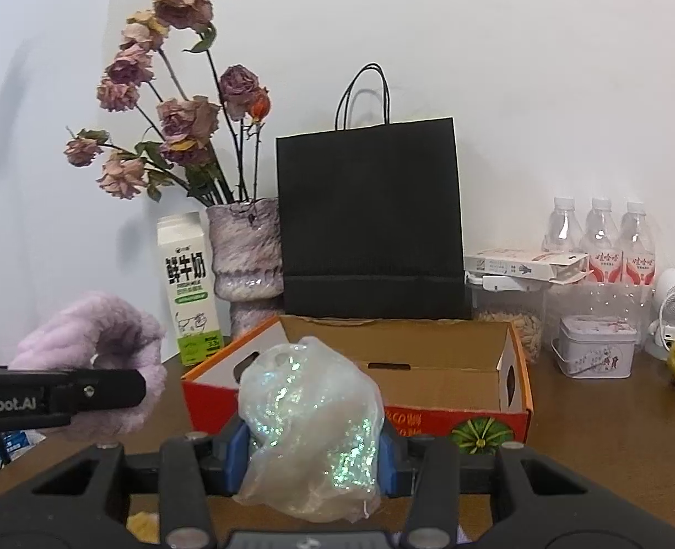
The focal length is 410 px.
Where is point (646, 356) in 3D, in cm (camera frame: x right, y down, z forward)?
(47.0, 10.6, 47.9)

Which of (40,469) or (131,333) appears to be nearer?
(131,333)

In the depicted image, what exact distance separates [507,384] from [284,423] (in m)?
0.369

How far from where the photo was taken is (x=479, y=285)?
1.632ft

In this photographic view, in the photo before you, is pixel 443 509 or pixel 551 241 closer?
pixel 443 509

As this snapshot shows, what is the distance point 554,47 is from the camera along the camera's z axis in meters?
0.492

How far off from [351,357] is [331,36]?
51.2cm

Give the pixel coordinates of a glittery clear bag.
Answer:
(309, 421)

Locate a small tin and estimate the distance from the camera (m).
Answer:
(596, 346), 0.437 m

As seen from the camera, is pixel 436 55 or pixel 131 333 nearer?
pixel 131 333

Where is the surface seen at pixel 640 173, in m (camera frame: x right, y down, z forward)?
(0.465, -0.169, 0.488)

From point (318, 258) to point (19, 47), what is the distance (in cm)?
119.8

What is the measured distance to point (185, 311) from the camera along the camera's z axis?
590mm

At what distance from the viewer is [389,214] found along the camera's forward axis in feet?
1.703

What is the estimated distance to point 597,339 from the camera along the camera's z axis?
1.432 ft

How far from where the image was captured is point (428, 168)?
487 mm

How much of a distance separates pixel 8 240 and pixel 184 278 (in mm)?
888

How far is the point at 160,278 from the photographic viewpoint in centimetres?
79.8

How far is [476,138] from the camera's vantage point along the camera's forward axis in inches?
22.32
